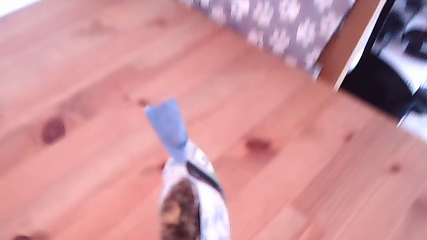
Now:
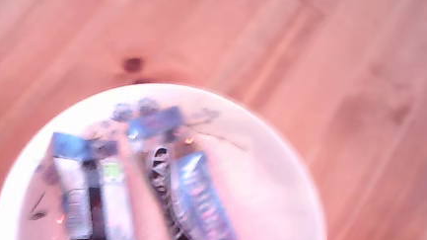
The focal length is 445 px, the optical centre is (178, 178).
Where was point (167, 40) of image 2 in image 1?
hidden
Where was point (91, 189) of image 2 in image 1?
out of view
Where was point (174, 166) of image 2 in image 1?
out of view
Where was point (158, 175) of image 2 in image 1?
out of view
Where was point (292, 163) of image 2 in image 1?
out of view
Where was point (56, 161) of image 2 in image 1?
out of view
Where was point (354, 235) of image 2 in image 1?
out of view
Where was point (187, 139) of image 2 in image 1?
out of view
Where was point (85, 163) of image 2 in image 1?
out of view
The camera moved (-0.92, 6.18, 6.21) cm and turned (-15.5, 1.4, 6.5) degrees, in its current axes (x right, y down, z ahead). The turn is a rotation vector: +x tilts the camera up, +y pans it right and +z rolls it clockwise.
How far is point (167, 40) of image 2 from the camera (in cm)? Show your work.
Same point in image 1: hidden, so can't triangulate
Estimated depth ≈ 35.8 cm
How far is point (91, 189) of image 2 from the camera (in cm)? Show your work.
Same point in image 1: out of view, so can't triangulate
Estimated depth ≈ 29.2 cm
